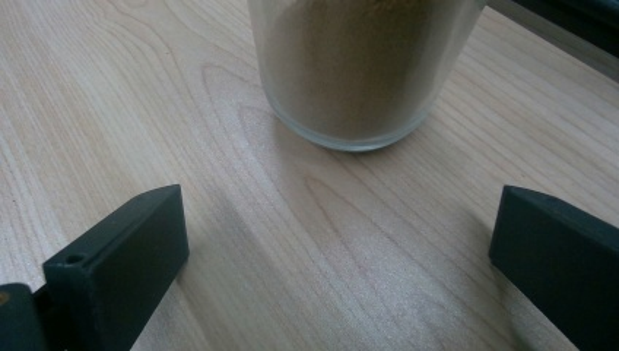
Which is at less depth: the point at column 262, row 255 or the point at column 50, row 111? The point at column 262, row 255.
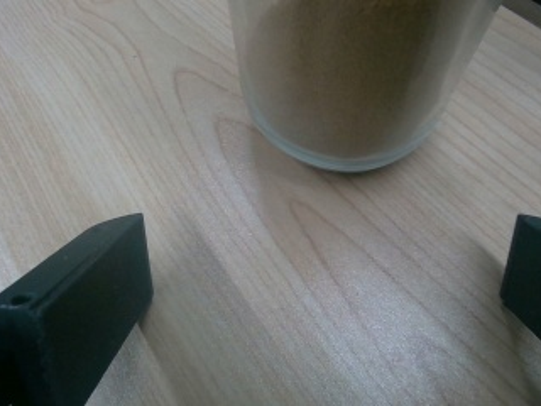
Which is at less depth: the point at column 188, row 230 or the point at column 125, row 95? The point at column 188, row 230.
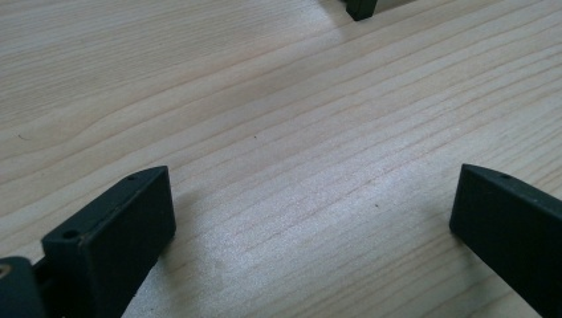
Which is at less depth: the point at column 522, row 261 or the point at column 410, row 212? The point at column 522, row 261.
